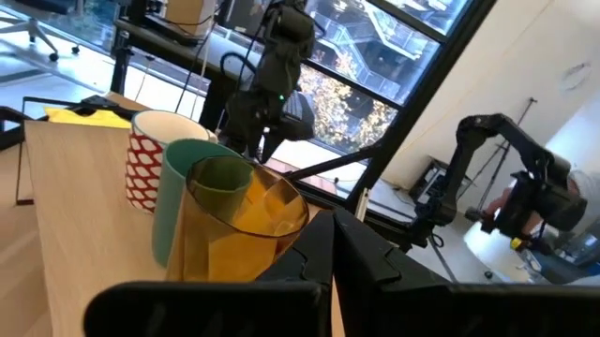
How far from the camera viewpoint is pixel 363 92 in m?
3.337

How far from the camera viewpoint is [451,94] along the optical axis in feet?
9.803

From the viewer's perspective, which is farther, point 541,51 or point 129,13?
point 541,51

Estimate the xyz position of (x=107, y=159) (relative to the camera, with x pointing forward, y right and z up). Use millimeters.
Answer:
(413, -268, 17)

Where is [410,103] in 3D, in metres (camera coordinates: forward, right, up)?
(0.733, 0.259, 0.165)

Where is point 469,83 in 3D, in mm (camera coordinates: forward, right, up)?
(2927, 1614, 855)

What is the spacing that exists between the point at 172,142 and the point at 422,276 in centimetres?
27.2

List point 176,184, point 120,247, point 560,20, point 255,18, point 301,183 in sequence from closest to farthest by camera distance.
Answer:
point 176,184
point 120,247
point 301,183
point 255,18
point 560,20

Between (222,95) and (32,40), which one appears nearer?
(222,95)

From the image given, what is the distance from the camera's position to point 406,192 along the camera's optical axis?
368.5 cm

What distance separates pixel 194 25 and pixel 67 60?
2.469 m

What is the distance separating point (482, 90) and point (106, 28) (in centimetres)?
376.9

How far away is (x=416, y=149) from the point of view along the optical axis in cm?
331.5

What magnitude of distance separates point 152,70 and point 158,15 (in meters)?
1.276

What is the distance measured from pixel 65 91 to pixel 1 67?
41.7cm

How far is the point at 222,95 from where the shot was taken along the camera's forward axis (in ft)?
3.613

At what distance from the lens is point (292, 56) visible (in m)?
0.482

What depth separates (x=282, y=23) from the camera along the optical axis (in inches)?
19.64

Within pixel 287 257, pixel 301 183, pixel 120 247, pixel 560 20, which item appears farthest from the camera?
pixel 560 20

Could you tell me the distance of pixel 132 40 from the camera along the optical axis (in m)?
1.035

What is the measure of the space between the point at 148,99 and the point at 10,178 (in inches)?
71.40

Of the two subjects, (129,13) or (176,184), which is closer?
(176,184)

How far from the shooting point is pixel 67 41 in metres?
2.981
